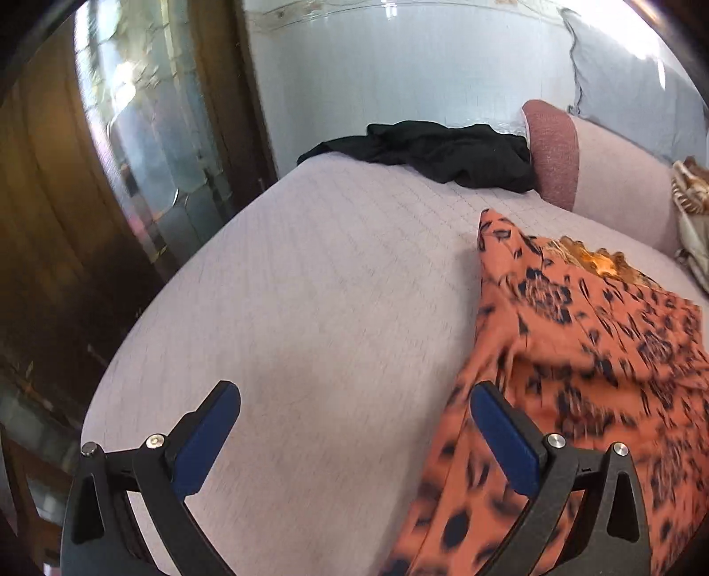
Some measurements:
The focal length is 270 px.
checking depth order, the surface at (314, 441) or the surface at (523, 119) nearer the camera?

the surface at (314, 441)

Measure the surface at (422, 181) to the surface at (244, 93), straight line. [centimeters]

71.7 cm

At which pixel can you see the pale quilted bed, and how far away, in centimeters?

(310, 310), 25.6 cm

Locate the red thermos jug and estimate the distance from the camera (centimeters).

red thermos jug not visible

